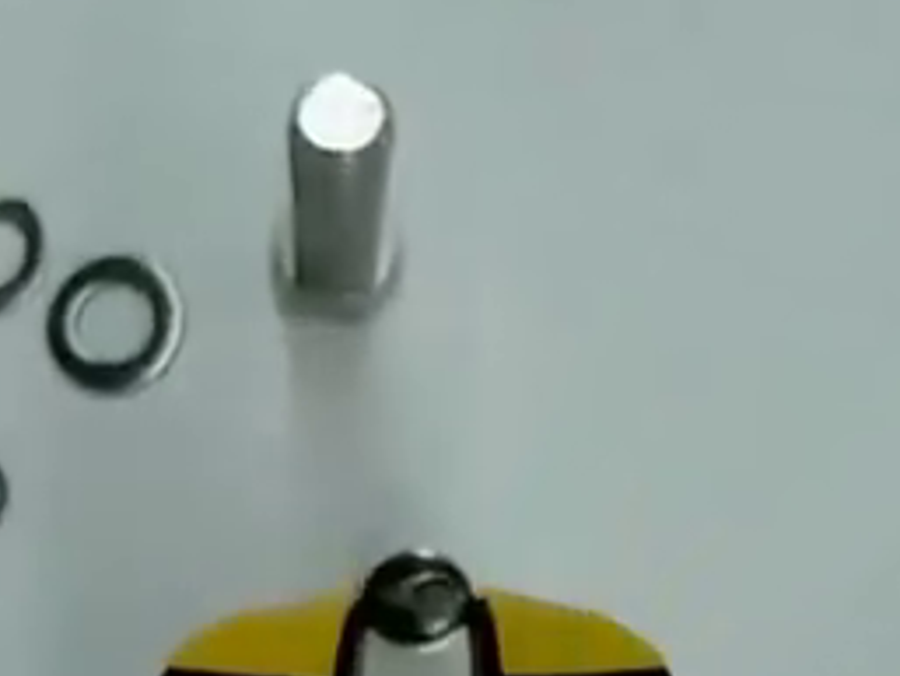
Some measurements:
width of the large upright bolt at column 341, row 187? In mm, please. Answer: About 19 mm
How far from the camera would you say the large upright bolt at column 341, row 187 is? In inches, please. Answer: About 5.4 in
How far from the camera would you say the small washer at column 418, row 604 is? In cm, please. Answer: About 12.6 cm
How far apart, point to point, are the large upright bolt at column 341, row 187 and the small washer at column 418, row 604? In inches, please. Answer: About 3.1 in
